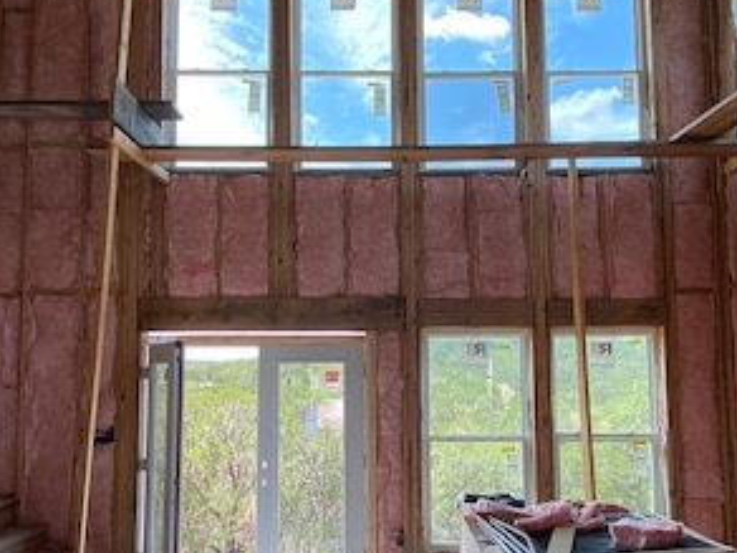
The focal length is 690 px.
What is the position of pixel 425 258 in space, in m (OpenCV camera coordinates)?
(0.51, -0.13, 6.02)

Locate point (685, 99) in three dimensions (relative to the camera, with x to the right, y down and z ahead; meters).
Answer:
(2.83, -1.54, 6.13)

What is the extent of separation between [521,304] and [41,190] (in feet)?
14.0

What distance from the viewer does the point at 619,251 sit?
19.5 ft

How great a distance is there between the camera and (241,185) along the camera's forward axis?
6150 millimetres

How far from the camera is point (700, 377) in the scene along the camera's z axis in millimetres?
5718

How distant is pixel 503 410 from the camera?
5895 mm

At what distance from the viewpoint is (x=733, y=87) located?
230 inches

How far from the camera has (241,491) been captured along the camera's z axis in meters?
7.81

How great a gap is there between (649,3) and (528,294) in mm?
2879

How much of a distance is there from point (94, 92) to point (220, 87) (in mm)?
1080

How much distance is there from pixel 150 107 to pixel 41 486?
3232 millimetres

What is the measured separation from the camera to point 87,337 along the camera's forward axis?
19.5ft

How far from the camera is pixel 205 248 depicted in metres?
6.08

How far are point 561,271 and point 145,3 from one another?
171 inches

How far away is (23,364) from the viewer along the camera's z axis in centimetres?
594

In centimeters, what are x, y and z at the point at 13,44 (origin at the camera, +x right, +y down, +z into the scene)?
(-310, -201, 642)

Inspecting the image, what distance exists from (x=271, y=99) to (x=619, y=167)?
3126 mm
